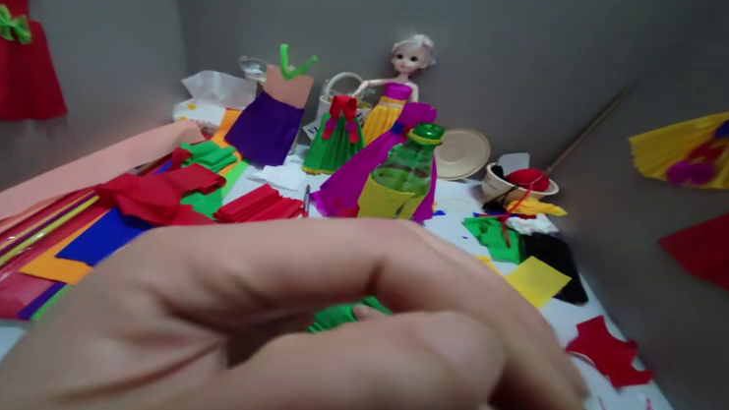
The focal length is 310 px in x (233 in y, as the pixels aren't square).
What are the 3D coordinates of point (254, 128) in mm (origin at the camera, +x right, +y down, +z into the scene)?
(-197, -179, 536)

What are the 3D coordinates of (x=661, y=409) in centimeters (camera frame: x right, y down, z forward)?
(30.6, 28.4, 34.3)

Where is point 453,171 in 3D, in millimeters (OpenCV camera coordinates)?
(188, -95, 702)

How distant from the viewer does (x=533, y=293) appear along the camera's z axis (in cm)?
44.7

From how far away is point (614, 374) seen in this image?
36.5cm

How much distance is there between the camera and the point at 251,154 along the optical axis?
0.56 meters

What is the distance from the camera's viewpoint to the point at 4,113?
0.913 ft

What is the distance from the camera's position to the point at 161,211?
348 millimetres

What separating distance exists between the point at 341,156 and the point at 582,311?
477mm

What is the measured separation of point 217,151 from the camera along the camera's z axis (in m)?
0.53

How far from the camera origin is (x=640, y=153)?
49.6 centimetres

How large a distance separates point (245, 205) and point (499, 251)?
1.329ft

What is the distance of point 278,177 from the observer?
539 millimetres

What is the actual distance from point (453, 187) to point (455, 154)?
0.305ft

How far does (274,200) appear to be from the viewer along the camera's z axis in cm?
46.2

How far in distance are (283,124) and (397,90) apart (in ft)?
0.68

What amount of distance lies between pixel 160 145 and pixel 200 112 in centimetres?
17.4
